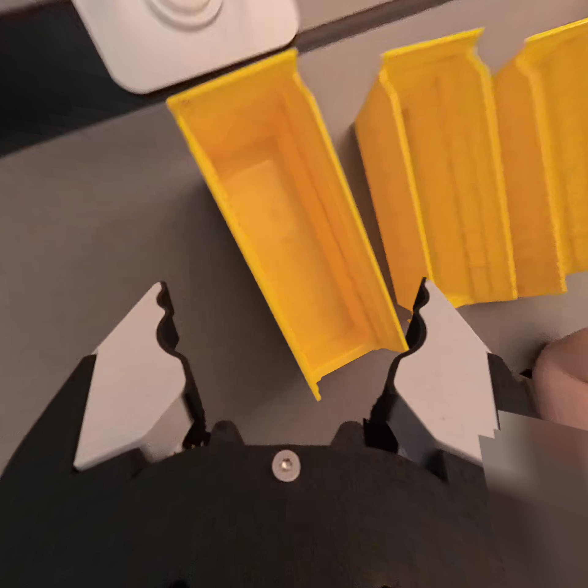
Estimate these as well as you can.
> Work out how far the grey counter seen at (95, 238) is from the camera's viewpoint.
Close to 0.30m.
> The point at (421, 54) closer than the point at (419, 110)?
yes
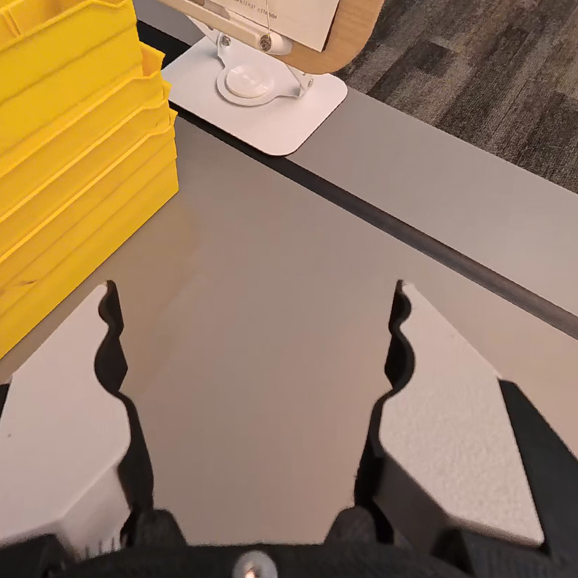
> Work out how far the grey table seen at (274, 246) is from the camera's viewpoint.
Close to 0.41m.
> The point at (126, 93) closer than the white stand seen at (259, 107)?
yes
